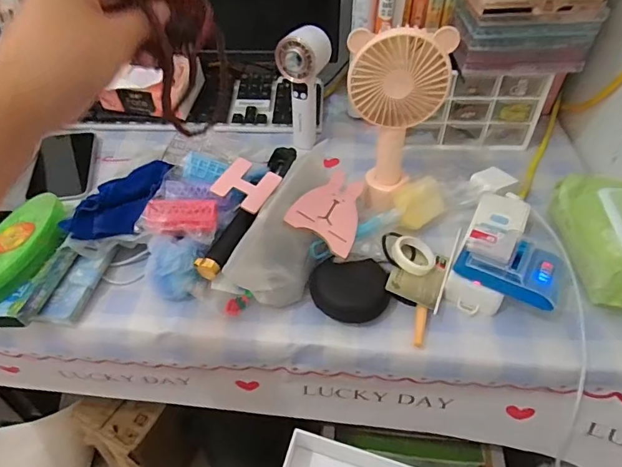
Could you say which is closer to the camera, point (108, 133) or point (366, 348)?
point (366, 348)

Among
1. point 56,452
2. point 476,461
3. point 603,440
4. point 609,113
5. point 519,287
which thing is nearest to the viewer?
point 519,287

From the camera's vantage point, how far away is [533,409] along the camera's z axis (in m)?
0.468

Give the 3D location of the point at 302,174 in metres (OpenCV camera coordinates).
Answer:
(-0.011, -0.067, 0.507)

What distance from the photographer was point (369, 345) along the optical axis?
0.430m

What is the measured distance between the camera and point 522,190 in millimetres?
578

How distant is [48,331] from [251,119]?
419 millimetres

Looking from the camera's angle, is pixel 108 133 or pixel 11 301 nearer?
pixel 11 301

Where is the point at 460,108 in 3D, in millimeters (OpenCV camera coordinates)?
(202, -171, 623)

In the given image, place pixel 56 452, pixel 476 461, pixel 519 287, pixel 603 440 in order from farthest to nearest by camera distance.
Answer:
pixel 56 452 > pixel 476 461 > pixel 603 440 > pixel 519 287

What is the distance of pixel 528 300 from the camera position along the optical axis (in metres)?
0.419

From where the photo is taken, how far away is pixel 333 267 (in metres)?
0.458

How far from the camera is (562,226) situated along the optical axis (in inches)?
19.59

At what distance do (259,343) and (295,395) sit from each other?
0.423ft

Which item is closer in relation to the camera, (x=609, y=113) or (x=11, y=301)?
(x=11, y=301)

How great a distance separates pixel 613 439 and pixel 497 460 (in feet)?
0.742

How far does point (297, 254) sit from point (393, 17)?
1.208 ft

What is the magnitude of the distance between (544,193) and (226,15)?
554 mm

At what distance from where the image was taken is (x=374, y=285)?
0.449 metres

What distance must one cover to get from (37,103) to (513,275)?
38.8 centimetres

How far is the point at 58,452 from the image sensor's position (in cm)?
90.0

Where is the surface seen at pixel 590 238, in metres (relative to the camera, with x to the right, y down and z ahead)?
(0.273, 0.005, 0.456)

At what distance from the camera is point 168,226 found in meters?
0.434
